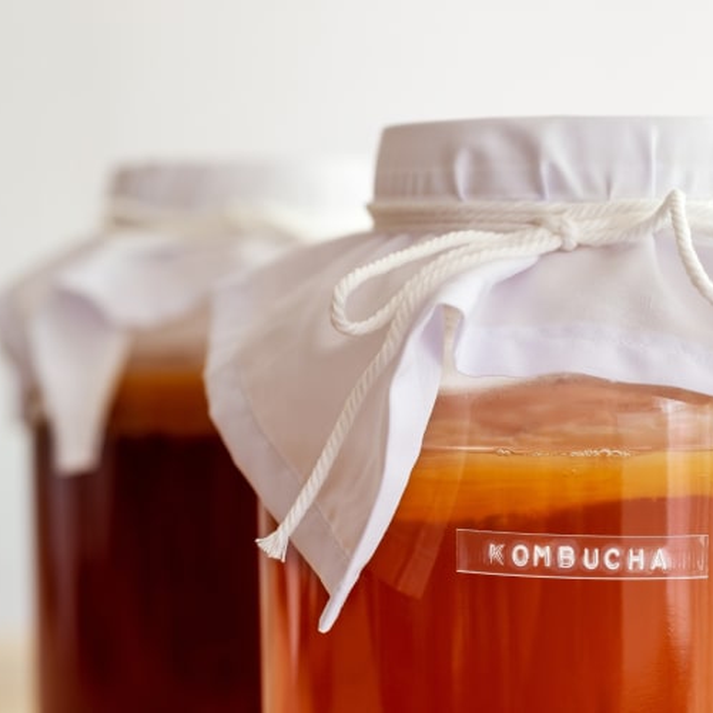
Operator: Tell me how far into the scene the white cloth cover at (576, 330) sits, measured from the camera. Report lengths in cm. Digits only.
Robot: 53.9
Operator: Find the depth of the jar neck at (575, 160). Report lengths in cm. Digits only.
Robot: 56.2
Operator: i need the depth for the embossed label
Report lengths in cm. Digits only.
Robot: 54.2
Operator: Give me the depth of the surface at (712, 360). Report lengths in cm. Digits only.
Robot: 53.6
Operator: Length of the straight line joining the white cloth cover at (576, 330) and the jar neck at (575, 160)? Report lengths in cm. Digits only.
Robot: 4.2
